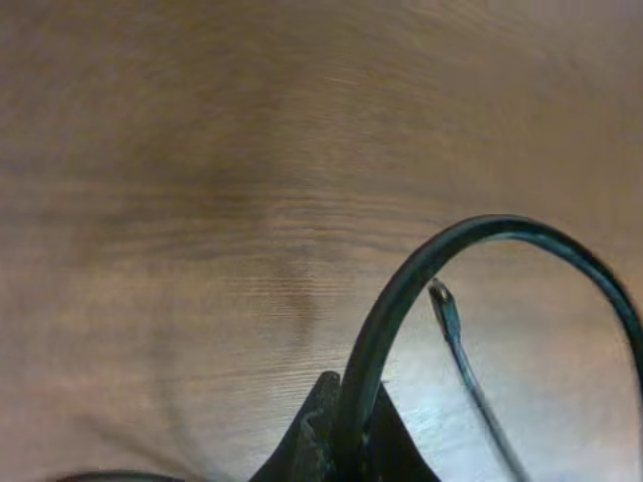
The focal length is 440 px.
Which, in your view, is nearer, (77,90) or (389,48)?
(77,90)

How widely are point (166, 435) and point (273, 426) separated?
56 millimetres

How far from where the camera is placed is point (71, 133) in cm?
20.5

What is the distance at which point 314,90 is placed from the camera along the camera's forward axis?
256mm

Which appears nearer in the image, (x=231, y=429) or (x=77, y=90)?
(x=77, y=90)

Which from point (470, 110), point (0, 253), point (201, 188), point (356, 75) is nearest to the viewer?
point (0, 253)

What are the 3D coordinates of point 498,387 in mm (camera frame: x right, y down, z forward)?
(136, 113, 322)

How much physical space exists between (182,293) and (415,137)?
6.88 inches

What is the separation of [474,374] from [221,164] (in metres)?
0.229

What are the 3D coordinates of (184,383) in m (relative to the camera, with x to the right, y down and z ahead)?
(-0.069, 0.073, 0.227)

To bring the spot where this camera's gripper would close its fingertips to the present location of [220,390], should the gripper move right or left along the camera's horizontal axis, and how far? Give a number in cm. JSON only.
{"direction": "left", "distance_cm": 6.0}

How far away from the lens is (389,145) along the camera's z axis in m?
0.278

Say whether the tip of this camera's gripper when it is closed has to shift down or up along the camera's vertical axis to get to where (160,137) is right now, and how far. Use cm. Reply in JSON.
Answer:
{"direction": "up", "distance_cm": 8.5}

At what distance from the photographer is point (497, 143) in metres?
0.319

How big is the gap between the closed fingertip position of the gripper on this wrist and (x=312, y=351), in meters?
0.165

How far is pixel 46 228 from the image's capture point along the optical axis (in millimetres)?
202

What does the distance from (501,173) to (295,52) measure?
0.580 feet

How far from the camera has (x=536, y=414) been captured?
1.121 feet

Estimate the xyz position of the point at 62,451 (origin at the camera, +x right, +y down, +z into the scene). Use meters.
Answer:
(-0.117, 0.095, 0.205)

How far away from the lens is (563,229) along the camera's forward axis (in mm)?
353

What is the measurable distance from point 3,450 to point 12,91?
0.154 meters

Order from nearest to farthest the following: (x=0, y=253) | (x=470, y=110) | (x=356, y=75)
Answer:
(x=0, y=253) → (x=356, y=75) → (x=470, y=110)

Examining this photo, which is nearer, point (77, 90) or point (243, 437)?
point (77, 90)

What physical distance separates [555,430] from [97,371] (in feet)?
1.145

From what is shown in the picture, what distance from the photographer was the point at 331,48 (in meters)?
0.260

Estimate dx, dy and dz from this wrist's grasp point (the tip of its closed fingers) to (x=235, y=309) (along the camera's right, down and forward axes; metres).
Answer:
(-0.053, 0.003, 0.142)

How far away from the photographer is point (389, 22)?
277mm
